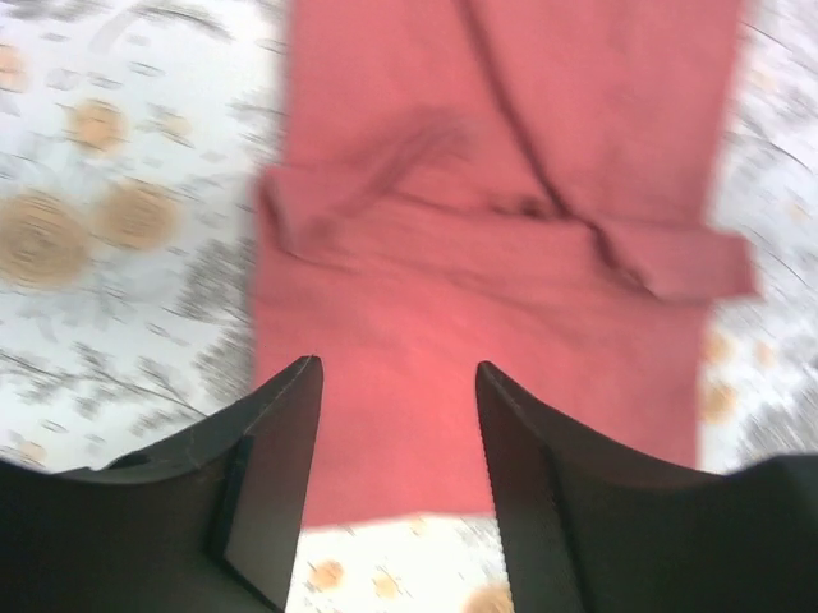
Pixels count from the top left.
<question>I'd like the distance from the camera to the red cloth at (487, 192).
(1) 14.3 cm
(2) 46.1 cm
(3) 25.6 cm
(4) 83.0 cm</question>
<answer>3</answer>
<question>what sideways move puts the gripper in line with the red cloth?
(1) right: 4.6 cm
(2) left: 4.6 cm</question>
<answer>1</answer>
